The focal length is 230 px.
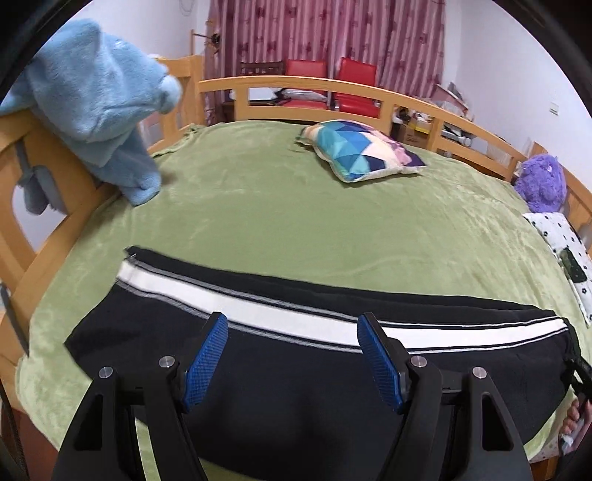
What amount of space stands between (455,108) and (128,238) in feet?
7.823

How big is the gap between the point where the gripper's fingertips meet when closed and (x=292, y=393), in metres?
0.143

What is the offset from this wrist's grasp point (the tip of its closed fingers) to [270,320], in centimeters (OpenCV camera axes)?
(-2.7, 4.3, 14.2)

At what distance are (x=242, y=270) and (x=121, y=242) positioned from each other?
0.911 feet

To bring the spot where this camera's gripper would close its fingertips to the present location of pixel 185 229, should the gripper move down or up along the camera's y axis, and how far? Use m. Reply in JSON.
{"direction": "up", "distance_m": 0.089}

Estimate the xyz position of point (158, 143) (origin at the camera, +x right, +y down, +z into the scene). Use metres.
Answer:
(-0.513, -0.435, 0.677)

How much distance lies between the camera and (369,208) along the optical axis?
1.608 feet

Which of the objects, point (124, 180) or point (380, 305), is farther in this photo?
point (124, 180)

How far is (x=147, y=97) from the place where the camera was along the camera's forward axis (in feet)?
1.004

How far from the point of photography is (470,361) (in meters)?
0.223

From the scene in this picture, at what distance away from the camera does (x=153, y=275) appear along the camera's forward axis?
0.949 ft

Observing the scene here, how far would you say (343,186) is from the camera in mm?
556

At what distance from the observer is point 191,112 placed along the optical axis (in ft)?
2.718

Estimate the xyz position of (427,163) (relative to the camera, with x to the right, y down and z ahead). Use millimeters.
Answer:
(559, -389, 769)

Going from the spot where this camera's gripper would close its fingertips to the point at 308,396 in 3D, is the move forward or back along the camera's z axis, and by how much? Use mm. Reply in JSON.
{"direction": "forward", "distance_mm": 84}

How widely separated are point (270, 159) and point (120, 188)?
449 millimetres

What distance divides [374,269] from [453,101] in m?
2.188

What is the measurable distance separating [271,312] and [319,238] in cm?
18.0

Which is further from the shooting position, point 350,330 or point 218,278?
point 218,278

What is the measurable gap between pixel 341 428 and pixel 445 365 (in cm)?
16.1

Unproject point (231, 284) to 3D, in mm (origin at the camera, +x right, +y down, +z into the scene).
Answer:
(-81, 36, 294)

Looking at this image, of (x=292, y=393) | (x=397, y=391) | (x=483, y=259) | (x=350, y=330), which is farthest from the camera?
(x=483, y=259)

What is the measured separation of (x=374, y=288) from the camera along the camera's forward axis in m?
0.334

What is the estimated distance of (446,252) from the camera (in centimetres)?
40.7

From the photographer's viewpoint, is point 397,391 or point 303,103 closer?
point 397,391

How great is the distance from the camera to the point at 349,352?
0.822ft

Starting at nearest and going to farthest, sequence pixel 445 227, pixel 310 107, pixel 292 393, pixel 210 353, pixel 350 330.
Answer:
pixel 210 353 < pixel 292 393 < pixel 350 330 < pixel 445 227 < pixel 310 107
